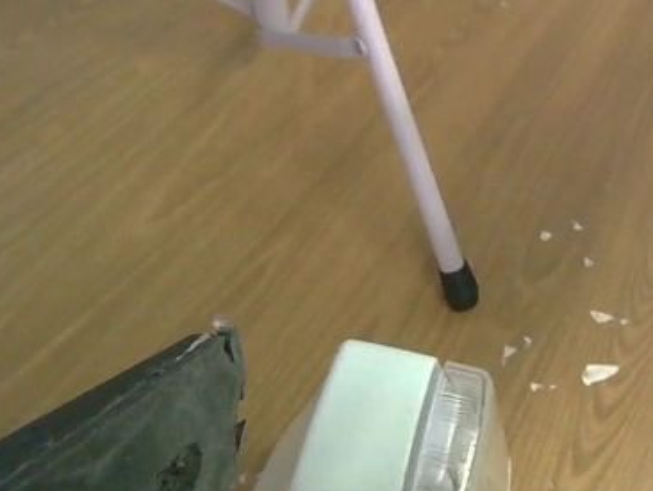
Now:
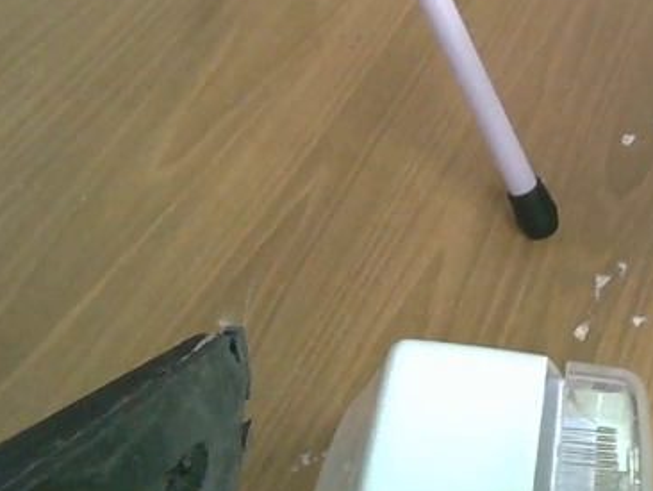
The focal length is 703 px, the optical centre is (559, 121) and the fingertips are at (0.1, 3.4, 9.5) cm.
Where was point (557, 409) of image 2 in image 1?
[436, 388]
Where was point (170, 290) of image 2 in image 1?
[143, 327]
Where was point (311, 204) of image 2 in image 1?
[273, 265]
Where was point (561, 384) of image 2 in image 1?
[441, 374]
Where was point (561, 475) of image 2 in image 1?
[433, 425]
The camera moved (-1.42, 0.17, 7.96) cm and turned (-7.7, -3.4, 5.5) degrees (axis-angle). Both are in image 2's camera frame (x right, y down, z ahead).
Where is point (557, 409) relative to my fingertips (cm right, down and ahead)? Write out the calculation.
In image 1: (436, 388)
Lens distortion: small
Corrected for the turn = (436, 388) rotated by (7.7, 3.4, -5.5) degrees = (503, 291)
Parallax in y = 291 - 409 = -118 px
Pixels from centre = 291 - 121 = 170 px
Depth = (focal length × move down - pixels from centre × move ahead) / parallax = (703 × 0.17 - 170 × 7.96) / (-118) = (119.51 - 1353.2) / (-118) = -1233.69 / (-118) = 10.5 cm
Right of the camera = (x - centre x) × depth / focal length = (557 - 559) × 10.5 / 703 = 0.0 cm
Down from the camera = (y - centre y) × depth / focal length = (409 - 121) × 10.5 / 703 = 4.3 cm
From the fingertips = (right, down, depth) - fingertips = (0.0, 4.3, 10.5) - (0.1, 3.4, 9.5) = (-0.1, 0.9, 1.0) cm
Between the fingers? maybe
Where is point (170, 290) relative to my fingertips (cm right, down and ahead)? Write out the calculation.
In image 1: (143, 327)
Lens distortion: small
Corrected for the turn = (143, 327) rotated by (7.7, 3.4, -5.5) degrees = (225, 257)
Parallax in x = 225 - 170 = 55 px
Pixels from centre = 225 - 559 = -334 px
Depth = (focal length × move right - pixels from centre × move ahead) / parallax = (703 × (-1.42) - (-334) × 7.96) / 55 = (-998.26 - (-2658.64)) / 55 = 1660.38 / 55 = 30.2 cm
Right of the camera ≈ -16.9 cm
Down from the camera ≈ 7.3 cm
From the fingertips = (right, down, depth) - fingertips = (-16.9, 7.3, 30.2) - (0.1, 3.4, 9.5) = (-17.0, 3.9, 20.7) cm
Between the fingers? no
